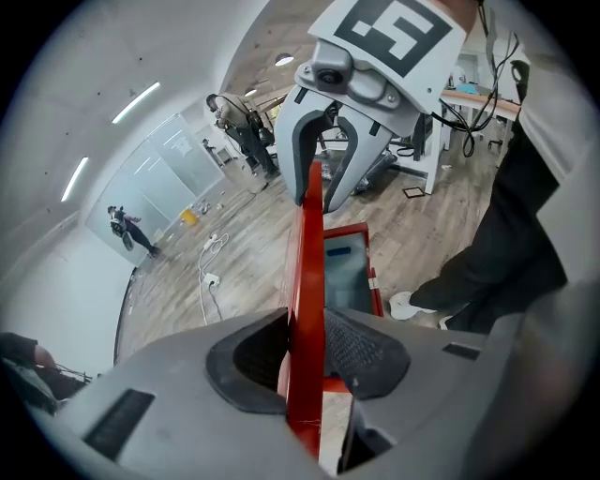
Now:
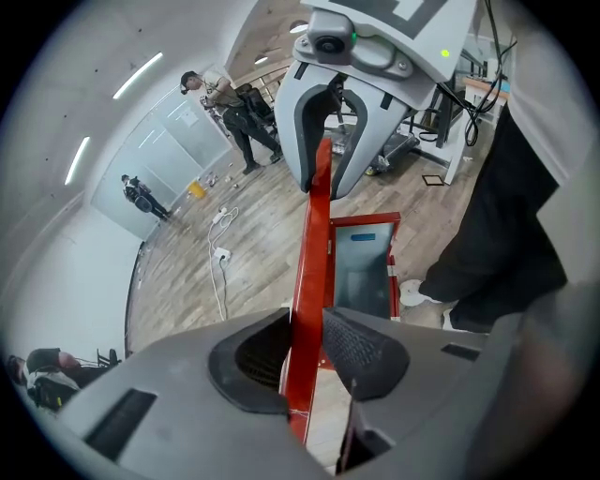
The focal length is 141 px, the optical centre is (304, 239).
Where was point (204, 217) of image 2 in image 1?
[196, 243]
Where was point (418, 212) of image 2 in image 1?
[402, 224]
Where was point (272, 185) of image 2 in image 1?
[261, 210]
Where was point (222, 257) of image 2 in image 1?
[211, 283]
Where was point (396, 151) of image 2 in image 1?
[374, 169]
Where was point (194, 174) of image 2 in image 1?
[187, 202]
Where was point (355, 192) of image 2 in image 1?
[340, 212]
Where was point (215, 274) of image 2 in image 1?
[204, 299]
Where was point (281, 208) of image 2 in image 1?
[269, 233]
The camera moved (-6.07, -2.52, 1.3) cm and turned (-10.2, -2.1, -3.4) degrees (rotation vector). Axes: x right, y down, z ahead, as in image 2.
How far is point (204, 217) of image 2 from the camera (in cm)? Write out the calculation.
Same point in image 1: (196, 243)
Lens distortion: too large to triangulate
Estimated depth ≈ 184.4 cm
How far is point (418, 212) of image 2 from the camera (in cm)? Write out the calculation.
Same point in image 1: (402, 224)
Lens distortion: too large to triangulate
Estimated depth ≈ 79.5 cm
